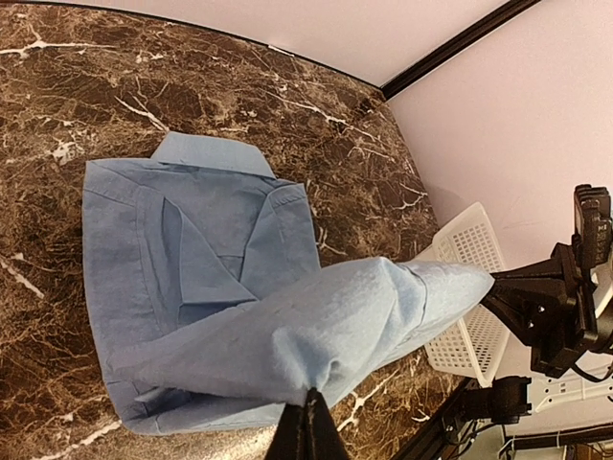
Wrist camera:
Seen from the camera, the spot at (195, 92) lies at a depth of 39.3cm.
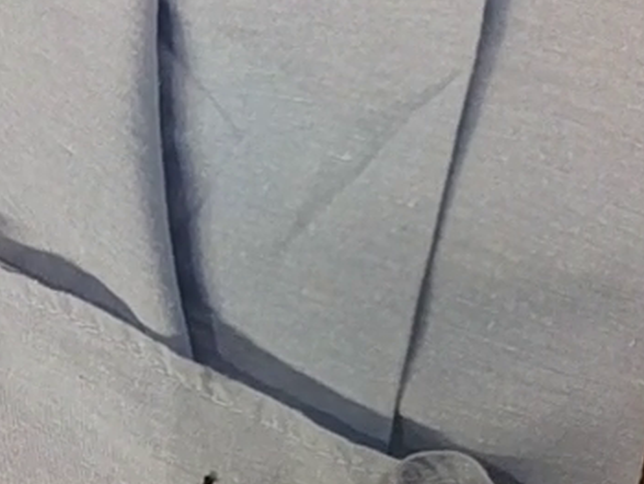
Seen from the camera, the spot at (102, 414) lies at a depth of 10.8cm.
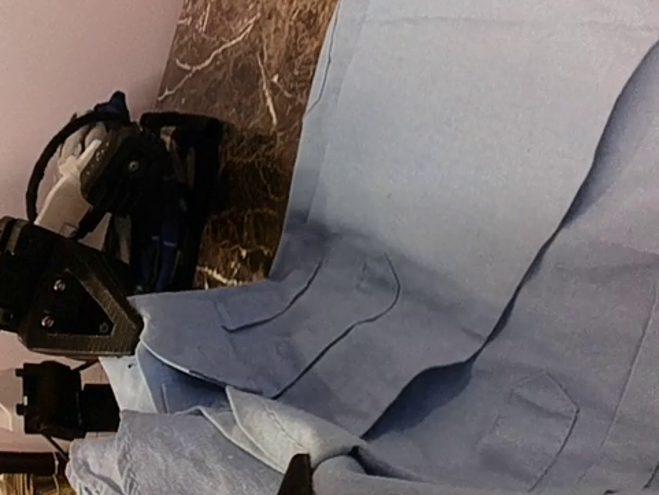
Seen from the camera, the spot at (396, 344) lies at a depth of 21.2cm.
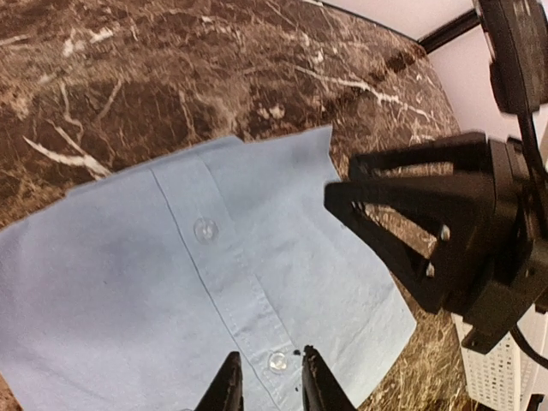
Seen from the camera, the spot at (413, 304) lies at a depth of 28.5cm.
